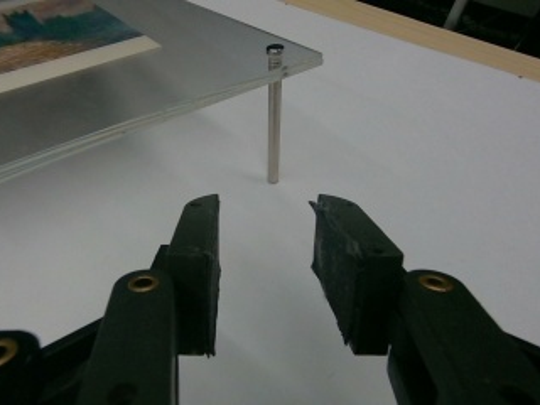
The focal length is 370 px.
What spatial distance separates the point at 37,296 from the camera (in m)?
0.147

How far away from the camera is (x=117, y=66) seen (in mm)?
152

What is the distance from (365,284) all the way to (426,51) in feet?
0.946

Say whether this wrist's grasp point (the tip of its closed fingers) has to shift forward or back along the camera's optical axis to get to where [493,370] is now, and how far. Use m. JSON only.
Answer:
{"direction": "back", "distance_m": 0.061}

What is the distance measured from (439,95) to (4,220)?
0.279m

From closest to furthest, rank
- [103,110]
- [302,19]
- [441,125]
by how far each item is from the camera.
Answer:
[103,110] < [441,125] < [302,19]

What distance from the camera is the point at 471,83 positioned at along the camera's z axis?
27.7cm

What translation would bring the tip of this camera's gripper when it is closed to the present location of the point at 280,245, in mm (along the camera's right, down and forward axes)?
(6, 14, 63)

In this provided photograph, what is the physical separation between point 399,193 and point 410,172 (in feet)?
0.062

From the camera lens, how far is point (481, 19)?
1484mm

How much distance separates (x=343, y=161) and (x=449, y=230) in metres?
0.066

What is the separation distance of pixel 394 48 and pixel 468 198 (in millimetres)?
157

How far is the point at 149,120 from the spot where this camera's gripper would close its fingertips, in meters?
0.052

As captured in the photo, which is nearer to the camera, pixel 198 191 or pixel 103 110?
pixel 103 110

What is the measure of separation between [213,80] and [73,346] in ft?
0.351

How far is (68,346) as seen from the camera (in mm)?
58

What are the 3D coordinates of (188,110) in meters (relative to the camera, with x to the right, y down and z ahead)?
(-0.029, -0.032, 0.127)

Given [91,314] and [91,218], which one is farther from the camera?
[91,218]

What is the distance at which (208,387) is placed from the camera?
0.133 metres

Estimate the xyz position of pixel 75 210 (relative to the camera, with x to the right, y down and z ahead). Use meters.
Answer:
(-0.099, 0.004, 0.177)

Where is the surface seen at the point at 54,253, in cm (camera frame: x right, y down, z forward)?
(-9.9, 2.4, 16.1)

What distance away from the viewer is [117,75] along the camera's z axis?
146 mm

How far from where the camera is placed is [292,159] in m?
0.214

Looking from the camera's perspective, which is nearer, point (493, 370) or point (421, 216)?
point (493, 370)

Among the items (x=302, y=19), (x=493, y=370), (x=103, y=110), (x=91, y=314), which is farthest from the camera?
(x=302, y=19)

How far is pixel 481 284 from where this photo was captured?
0.566ft

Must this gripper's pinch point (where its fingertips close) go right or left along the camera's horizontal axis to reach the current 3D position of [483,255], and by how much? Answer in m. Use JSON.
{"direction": "right", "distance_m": 0.102}
